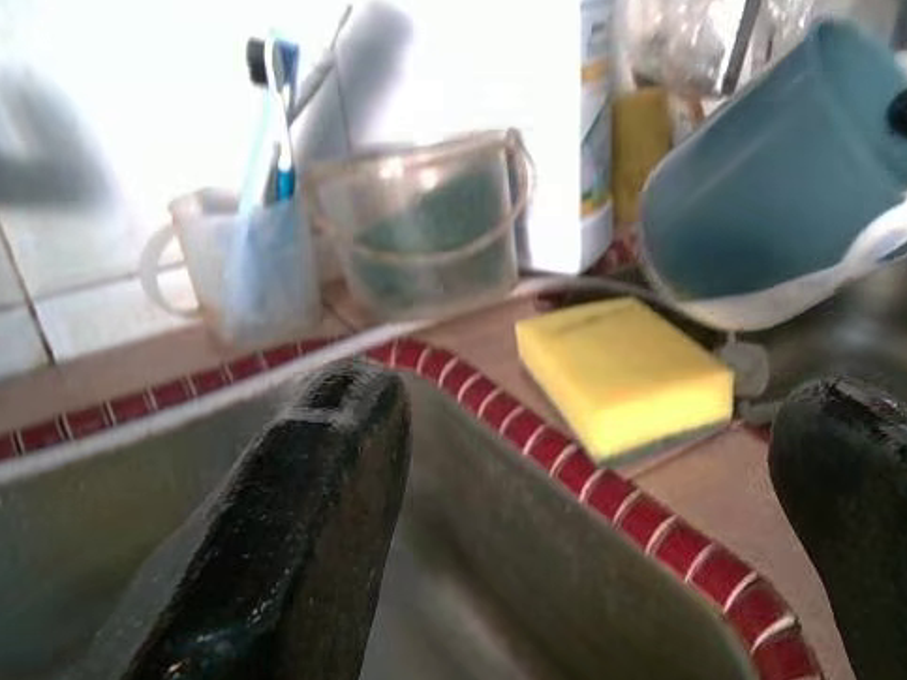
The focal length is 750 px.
Operator: Would the yellow sponge be cut away before the middle if you cropped the photo bit by bit from its left side?
Robot: No.
Operator: Suppose you stand behind the camera facing the same way. Which shoulder, left or right, is the yellow sponge farther from?
Robot: Left.
